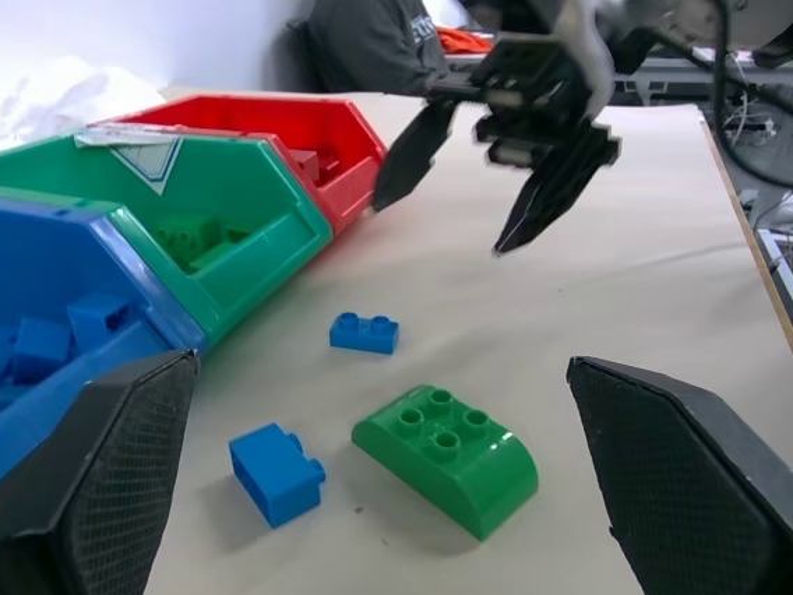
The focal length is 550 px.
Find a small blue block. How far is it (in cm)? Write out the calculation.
Position in the image: (282, 481)
Endpoints: (253, 432), (305, 510)
Span in the image = sqrt((305 - 253)^2 + (510 - 432)^2) = 94 px
Physical span: about 3.3 cm
Distance from the camera = focal length * physical span / span in the image = 550 * 3.3 / 94 = 19.3 cm
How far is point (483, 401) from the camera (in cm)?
22.5
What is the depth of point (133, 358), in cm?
19.3
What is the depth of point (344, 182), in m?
0.333
